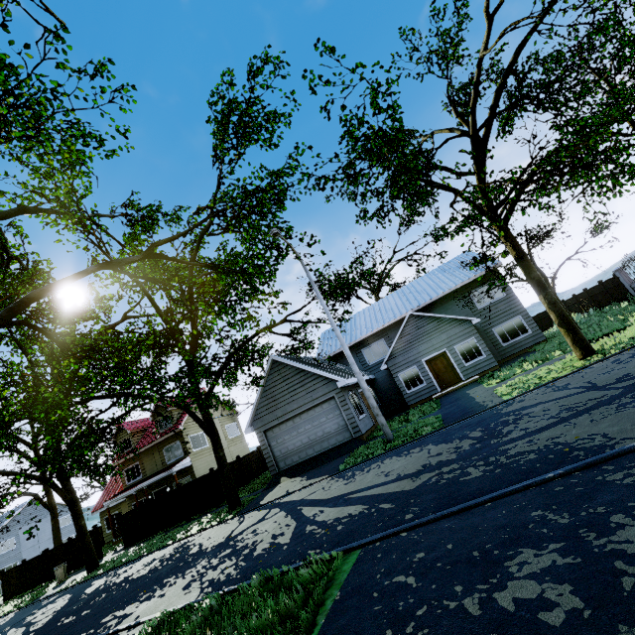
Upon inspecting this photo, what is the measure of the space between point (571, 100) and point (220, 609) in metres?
17.5

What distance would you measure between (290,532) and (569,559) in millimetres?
6683

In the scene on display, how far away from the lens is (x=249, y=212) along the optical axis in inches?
527

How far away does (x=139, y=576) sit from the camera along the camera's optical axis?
11125mm

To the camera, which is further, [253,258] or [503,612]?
[253,258]

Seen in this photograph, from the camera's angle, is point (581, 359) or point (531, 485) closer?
point (531, 485)

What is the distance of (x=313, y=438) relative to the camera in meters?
17.9

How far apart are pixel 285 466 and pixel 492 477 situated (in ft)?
48.6

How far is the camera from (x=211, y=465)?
28031 mm

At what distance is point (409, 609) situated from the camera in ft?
10.4

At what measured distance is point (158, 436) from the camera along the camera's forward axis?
2753 centimetres

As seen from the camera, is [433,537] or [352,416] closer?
[433,537]

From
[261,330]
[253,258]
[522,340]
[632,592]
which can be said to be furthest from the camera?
[522,340]

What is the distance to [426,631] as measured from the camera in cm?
278

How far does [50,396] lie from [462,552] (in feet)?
46.3

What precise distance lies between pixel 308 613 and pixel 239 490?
1967 centimetres

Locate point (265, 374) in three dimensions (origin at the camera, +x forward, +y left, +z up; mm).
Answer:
(19000, 3117, -3414)

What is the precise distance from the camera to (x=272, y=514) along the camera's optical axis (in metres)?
10.9

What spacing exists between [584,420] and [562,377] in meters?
5.30

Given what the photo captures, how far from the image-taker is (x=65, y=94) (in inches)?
388

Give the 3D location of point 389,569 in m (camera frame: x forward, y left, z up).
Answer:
(4.11, -0.93, -3.26)

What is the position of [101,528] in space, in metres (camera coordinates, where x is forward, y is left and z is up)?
(32.88, 22.34, -21.83)

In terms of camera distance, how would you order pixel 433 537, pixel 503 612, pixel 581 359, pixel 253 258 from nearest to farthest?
pixel 503 612 → pixel 433 537 → pixel 581 359 → pixel 253 258
